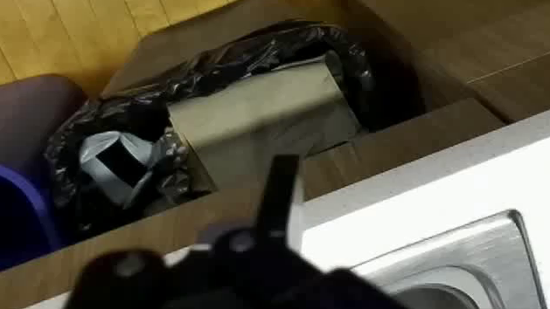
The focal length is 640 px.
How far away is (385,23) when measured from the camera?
88.5cm

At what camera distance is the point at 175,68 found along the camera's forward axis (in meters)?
0.793

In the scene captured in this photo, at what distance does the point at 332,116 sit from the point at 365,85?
0.245 ft

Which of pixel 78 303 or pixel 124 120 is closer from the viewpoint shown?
pixel 78 303

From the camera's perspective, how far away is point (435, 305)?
46.6 cm

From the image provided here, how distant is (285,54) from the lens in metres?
0.760

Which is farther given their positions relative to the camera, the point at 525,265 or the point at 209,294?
the point at 525,265

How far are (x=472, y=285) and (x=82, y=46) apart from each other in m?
0.942

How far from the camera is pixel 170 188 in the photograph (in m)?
0.869

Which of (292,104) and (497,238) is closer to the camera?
(497,238)

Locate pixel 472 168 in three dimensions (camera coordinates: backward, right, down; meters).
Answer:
(-0.424, 0.134, 0.010)

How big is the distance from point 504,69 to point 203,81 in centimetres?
34.2

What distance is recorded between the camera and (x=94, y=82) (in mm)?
1237

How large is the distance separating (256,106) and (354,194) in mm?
388

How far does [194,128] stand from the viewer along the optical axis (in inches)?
32.29

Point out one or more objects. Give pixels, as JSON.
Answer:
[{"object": "black-lined bin", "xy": [199, 32]}]

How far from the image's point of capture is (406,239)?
0.439m

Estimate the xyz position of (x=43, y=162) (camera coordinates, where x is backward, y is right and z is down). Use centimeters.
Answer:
(-80.4, -27.3, 0.8)
